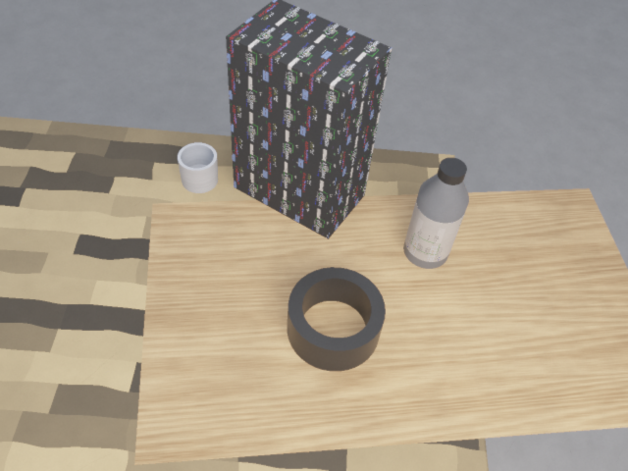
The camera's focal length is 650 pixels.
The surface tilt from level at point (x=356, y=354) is 90 deg.
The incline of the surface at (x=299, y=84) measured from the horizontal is 90 deg.
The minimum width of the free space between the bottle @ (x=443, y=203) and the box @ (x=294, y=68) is 8.1 cm.
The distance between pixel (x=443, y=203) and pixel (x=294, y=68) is 22.0 cm.
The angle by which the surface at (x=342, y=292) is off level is 90 deg.
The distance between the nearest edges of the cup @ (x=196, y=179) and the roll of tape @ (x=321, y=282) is 20.7 cm.
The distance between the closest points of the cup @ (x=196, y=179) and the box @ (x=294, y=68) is 2.3 cm.
